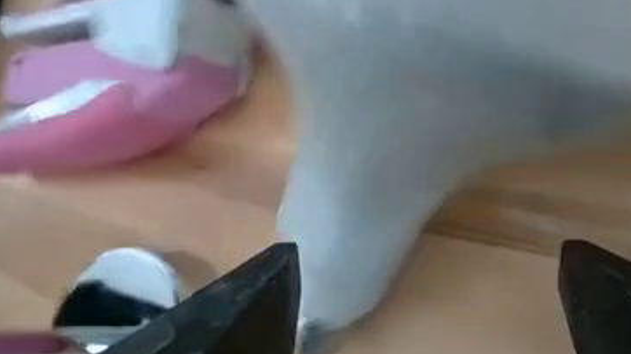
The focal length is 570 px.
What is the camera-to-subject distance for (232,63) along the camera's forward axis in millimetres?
203

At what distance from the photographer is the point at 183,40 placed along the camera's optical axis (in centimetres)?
19.1

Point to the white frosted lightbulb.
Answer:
[422, 49]

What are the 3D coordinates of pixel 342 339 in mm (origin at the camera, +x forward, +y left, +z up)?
(164, -8, -46)

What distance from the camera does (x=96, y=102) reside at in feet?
0.709

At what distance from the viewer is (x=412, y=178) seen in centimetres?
13.1

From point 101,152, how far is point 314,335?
12.8 cm

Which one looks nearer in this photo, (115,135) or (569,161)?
(569,161)

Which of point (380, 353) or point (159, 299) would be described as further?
point (159, 299)

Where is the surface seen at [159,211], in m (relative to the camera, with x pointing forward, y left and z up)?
(0.236, 0.061, -0.014)

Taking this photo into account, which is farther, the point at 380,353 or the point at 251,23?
the point at 251,23

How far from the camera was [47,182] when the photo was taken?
30.5cm

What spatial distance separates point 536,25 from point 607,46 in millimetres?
15

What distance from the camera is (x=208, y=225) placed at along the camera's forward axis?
0.215 metres

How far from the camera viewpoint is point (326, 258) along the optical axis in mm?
147

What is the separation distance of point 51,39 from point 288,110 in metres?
0.135

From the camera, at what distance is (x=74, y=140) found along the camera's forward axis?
233 millimetres

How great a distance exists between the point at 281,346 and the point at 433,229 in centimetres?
6.9
